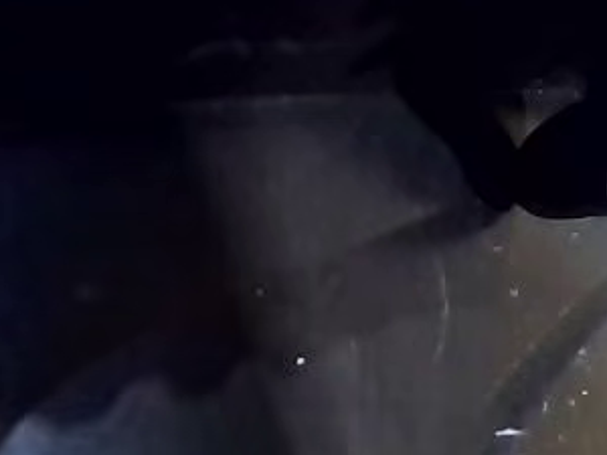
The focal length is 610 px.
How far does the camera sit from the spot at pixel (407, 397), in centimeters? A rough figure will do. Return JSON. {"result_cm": 11}
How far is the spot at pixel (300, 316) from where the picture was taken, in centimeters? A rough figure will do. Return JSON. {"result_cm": 10}
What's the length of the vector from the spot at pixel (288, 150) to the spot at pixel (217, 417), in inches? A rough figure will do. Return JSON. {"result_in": 2}
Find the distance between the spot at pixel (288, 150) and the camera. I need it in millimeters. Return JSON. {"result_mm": 105}
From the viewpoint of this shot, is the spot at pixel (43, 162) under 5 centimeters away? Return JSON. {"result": false}
